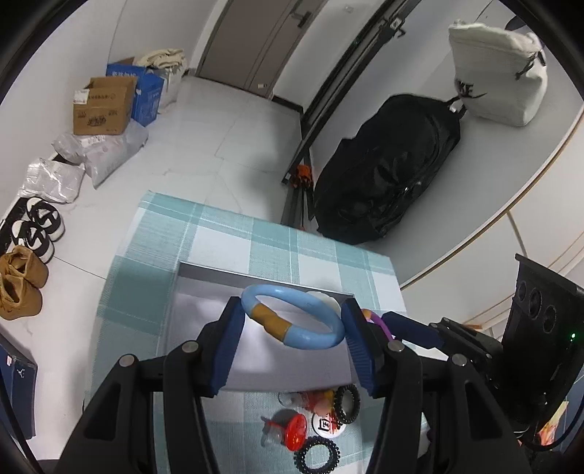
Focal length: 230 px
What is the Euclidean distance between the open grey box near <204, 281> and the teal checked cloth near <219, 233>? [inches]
About 3.9 inches, straight-line.
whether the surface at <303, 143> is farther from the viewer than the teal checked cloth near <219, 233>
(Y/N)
Y.
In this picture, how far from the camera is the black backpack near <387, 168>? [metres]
About 0.414 metres from the camera.
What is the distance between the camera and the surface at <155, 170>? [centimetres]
About 80.8 centimetres from the camera.
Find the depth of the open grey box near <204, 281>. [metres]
Around 0.191 metres.
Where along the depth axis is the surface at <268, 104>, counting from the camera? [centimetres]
It's 185.1 centimetres away.
